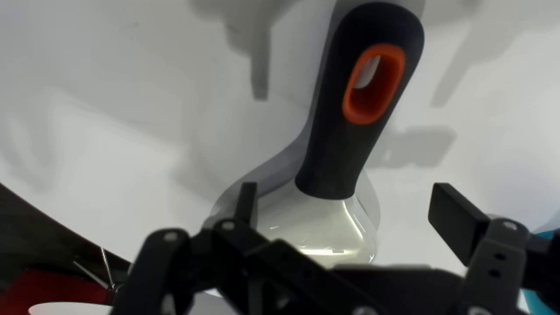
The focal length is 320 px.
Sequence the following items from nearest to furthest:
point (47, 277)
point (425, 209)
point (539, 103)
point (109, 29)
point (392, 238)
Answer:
point (109, 29) < point (539, 103) < point (425, 209) < point (392, 238) < point (47, 277)

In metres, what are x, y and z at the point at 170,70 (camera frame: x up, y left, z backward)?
(0.043, 0.054, -0.155)

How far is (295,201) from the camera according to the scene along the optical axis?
0.185 m

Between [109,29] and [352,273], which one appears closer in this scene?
[352,273]

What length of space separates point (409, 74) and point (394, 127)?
2.40 inches

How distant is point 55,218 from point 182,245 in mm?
232

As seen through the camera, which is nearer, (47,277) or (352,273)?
(352,273)

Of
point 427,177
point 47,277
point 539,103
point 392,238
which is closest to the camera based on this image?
point 539,103

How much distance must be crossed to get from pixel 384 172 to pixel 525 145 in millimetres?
81

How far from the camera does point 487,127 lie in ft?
0.589

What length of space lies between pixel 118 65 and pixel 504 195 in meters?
0.259

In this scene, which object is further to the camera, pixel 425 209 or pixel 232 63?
pixel 425 209

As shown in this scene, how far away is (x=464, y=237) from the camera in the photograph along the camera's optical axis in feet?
0.426

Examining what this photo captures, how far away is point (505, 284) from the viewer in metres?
0.080

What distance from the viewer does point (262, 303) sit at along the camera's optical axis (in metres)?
0.101

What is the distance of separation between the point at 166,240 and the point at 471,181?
0.659ft

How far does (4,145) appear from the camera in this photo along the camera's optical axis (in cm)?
20.0

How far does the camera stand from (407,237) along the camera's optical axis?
0.279m

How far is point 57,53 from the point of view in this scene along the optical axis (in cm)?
14.9

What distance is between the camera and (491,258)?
0.296 feet

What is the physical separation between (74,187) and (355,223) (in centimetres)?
20.0

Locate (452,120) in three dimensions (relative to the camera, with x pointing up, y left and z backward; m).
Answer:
(0.021, -0.093, -0.176)

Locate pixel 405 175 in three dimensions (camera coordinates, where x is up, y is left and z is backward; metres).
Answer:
(-0.011, -0.082, -0.214)
